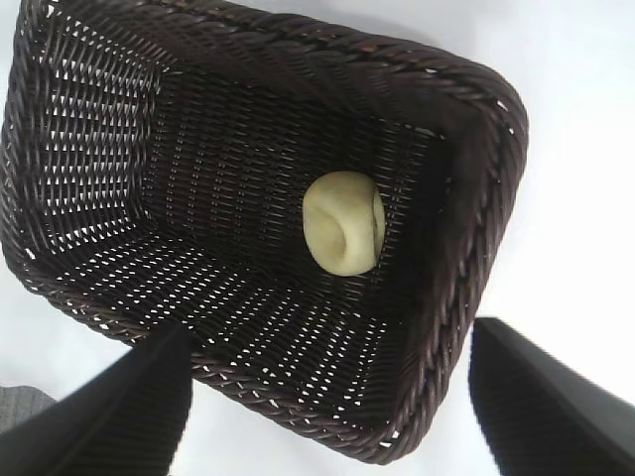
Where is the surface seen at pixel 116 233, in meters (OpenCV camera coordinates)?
(-0.147, 0.005, 0.369)

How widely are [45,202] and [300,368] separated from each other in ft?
0.643

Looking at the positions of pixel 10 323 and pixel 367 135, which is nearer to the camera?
pixel 367 135

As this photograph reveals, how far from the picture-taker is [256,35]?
238 mm

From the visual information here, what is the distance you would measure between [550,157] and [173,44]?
0.240 m

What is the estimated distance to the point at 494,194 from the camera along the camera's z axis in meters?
0.204

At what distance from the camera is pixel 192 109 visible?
36.9 centimetres

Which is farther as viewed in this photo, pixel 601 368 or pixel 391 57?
pixel 601 368

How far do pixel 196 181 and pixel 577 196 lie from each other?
0.252 meters

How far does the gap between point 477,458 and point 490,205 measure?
0.202 meters

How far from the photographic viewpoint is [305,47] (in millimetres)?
230

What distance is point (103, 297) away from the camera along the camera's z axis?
0.310 m

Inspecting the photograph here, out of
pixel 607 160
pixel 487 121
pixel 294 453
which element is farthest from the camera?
pixel 294 453

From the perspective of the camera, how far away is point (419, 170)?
0.319 m

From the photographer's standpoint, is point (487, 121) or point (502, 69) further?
point (502, 69)

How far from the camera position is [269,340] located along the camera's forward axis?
11.94 inches

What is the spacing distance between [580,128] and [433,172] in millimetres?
87

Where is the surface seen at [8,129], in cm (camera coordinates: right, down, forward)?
(-18.7, -5.9, 30.8)

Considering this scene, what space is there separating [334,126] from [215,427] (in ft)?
0.811

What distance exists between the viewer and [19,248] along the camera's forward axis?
31.9 centimetres

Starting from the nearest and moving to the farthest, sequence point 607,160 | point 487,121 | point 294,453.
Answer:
point 487,121
point 607,160
point 294,453

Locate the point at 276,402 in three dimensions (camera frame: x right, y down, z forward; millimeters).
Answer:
(-23, 91, 265)

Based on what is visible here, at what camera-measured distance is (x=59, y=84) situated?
0.317 m
